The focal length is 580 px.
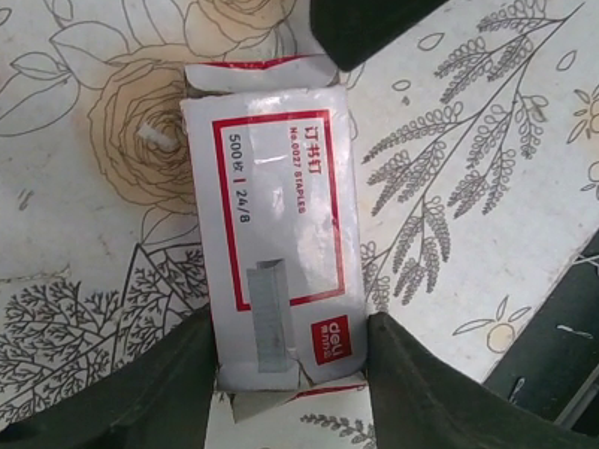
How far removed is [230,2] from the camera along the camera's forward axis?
0.467 feet

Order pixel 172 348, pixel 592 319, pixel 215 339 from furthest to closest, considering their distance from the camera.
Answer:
pixel 592 319
pixel 215 339
pixel 172 348

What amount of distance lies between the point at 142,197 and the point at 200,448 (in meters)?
0.062

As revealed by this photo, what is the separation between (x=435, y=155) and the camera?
0.151m

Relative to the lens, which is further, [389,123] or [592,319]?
[592,319]

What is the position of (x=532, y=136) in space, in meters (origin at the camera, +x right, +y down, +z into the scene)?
(0.061, -0.023, 0.153)

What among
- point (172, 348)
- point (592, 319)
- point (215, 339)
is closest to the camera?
point (172, 348)

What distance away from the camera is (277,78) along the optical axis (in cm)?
13.6

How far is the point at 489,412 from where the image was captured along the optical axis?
8.2 cm

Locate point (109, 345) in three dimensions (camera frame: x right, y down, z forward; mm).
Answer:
(-49, 31, 148)

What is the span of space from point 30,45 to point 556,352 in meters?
0.171

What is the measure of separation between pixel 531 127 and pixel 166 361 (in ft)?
0.361

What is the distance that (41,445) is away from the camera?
6.6 cm

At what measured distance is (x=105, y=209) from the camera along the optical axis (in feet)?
0.475

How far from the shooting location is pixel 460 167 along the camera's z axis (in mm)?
152

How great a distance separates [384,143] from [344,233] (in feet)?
0.102

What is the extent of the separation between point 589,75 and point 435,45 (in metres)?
0.043

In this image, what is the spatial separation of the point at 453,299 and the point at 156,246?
8.0 centimetres

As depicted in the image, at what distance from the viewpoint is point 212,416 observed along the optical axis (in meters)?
0.153

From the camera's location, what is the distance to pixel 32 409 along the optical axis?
14.8 cm

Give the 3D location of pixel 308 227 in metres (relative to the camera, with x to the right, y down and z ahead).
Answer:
(0.002, 0.001, 0.130)

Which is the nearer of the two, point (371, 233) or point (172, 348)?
point (172, 348)

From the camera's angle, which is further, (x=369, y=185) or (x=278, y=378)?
(x=369, y=185)
